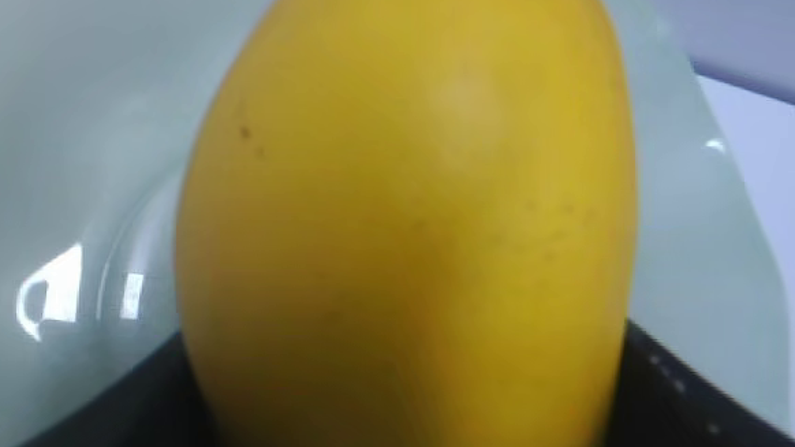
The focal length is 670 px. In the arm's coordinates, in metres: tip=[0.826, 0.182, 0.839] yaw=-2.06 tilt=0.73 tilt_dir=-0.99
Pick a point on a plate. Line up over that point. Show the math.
Plate: at (67, 79)
Spot straight below the gripper: (407, 355)
Gap right in the image: about -0.065 m
Gap up in the image: about 0.062 m
Image right, in the arm's axes = (cos(yaw), sin(yaw)) = (cos(-2.06), sin(-2.06)) = (-0.470, -0.883)
Image up, in the arm's axes = (-sin(yaw), cos(yaw)) = (0.883, -0.470)
Move = gap right * image right + gap up * image up = -0.065 * (-0.470, -0.883) + 0.062 * (0.883, -0.470) = (0.085, 0.028) m
Goal = tip + move = (0.826, 0.182) + (0.085, 0.028) = (0.911, 0.210) m
Length of the move = sqrt(0.085^2 + 0.028^2) = 0.089 m
Lined up to begin with (within 0.02 m)? 0.089 >= 0.02, so no
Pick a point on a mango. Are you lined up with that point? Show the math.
Mango: at (409, 231)
Spot straight below the gripper: (407, 355)
Gap right in the image: about -0.023 m
Gap up in the image: about 0.013 m
Image right, in the arm's axes = (cos(yaw), sin(yaw)) = (cos(-2.06), sin(-2.06)) = (-0.470, -0.883)
Image up, in the arm's axes = (-sin(yaw), cos(yaw)) = (0.883, -0.470)
Move = gap right * image right + gap up * image up = -0.023 * (-0.470, -0.883) + 0.013 * (0.883, -0.470) = (0.022, 0.014) m
Goal = tip + move = (0.826, 0.182) + (0.022, 0.014) = (0.848, 0.196) m
Length of the move = sqrt(0.022^2 + 0.014^2) = 0.026 m
Lined up (within 0.02 m)? 0.026 >= 0.02, so no
